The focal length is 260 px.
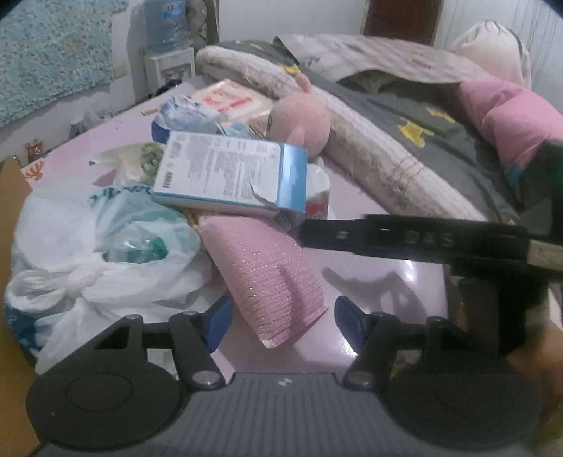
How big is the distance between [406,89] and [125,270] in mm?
641

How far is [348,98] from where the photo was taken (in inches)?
13.88

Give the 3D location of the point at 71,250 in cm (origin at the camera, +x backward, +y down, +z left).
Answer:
(-13.6, 0.7, 14.6)

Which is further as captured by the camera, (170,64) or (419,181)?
(170,64)

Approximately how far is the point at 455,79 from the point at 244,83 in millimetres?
518

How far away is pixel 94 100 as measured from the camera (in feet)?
3.850

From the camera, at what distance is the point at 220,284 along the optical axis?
0.208 m

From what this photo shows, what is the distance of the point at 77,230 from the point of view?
0.144 meters

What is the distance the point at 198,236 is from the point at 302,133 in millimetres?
149

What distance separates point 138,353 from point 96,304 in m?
0.099

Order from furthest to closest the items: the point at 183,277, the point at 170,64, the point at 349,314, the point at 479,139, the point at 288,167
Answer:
1. the point at 170,64
2. the point at 479,139
3. the point at 288,167
4. the point at 183,277
5. the point at 349,314

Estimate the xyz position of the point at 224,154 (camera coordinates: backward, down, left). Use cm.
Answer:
(-21.6, -7.5, 5.3)

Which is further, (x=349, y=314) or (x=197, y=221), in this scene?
(x=197, y=221)

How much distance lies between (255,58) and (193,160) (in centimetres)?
32.6

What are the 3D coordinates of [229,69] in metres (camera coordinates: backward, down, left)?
(-0.428, -0.337, 0.110)

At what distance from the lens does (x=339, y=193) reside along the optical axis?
310 millimetres

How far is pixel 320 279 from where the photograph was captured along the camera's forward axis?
24.9cm

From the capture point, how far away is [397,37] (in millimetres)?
1874

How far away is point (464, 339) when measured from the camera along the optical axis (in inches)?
2.82

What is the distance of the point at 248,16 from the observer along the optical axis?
1.404 meters

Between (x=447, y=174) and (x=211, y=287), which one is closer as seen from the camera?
(x=211, y=287)

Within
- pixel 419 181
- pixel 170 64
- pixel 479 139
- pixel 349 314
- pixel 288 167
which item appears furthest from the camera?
pixel 170 64

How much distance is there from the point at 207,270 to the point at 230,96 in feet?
0.990
